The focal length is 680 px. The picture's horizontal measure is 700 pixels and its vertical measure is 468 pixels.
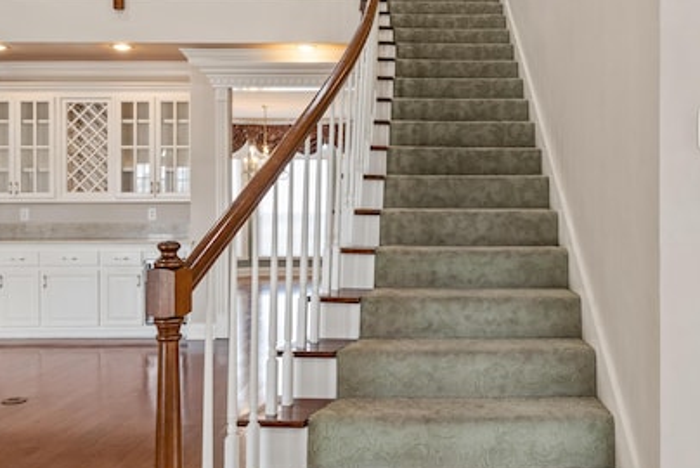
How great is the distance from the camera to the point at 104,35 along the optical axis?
591 cm

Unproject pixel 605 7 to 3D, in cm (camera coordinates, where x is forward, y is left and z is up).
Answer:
(247, -95, 84)

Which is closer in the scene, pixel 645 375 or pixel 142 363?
pixel 645 375

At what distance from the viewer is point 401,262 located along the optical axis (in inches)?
124

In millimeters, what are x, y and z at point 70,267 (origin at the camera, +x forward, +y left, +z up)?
(6571, 2582, -311)

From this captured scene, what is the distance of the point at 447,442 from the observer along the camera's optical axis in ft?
7.76

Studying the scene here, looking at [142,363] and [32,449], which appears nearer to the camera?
[32,449]

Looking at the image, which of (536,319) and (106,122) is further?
(106,122)

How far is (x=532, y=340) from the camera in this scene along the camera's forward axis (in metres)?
2.77

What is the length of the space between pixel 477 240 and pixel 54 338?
476 cm

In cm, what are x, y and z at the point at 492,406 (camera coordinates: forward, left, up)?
(248, -53, -63)

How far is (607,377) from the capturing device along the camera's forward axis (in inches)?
96.2

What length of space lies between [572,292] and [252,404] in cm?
150

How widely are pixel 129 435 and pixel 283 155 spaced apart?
83.4 inches

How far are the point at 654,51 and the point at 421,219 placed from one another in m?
1.61

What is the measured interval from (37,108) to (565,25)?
567 centimetres

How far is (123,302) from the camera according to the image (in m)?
6.53

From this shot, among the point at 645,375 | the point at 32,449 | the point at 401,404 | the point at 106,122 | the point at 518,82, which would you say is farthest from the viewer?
the point at 106,122

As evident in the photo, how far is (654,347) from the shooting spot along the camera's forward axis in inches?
77.7

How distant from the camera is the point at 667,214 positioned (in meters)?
1.90

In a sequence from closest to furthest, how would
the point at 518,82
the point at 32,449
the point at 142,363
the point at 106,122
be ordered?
the point at 32,449 → the point at 518,82 → the point at 142,363 → the point at 106,122

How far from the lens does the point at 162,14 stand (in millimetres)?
5882

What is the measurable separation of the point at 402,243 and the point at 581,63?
119cm
